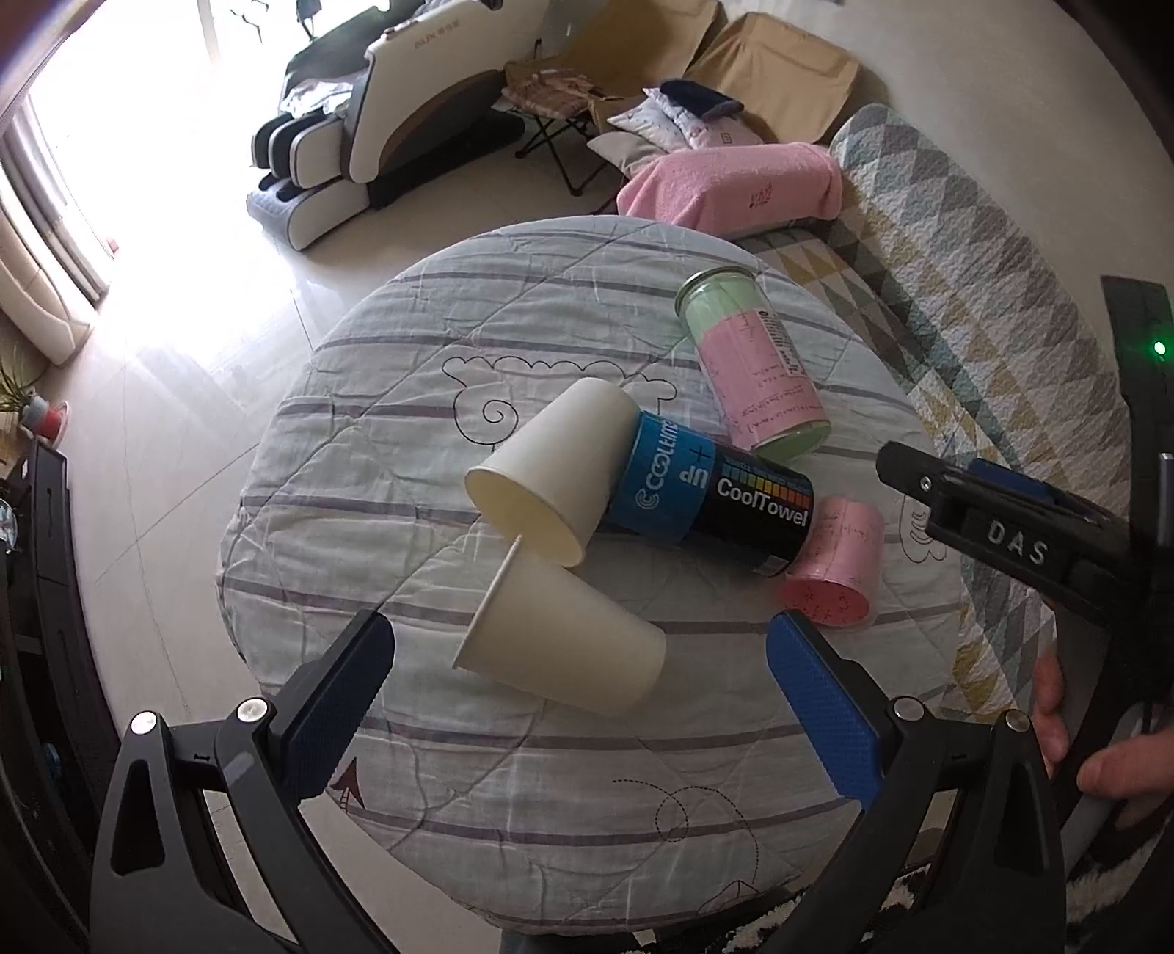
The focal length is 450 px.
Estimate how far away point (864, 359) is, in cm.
34.6
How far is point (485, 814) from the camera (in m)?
0.196
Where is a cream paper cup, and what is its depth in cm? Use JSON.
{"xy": [544, 634], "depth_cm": 18.2}
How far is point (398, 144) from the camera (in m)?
1.129
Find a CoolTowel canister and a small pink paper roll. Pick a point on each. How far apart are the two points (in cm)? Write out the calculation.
CoolTowel canister: pixel (687, 488), depth ≈ 21.8 cm
Small pink paper roll: pixel (833, 577), depth ≈ 20.6 cm
Offset in the image plane ≈ 9.3 cm
Depth offset = 21.8 - 20.6 = 1.2 cm
Distance = √(offset in the image plane² + depth offset²) = √(9.3² + 1.2²) = 9.4 cm
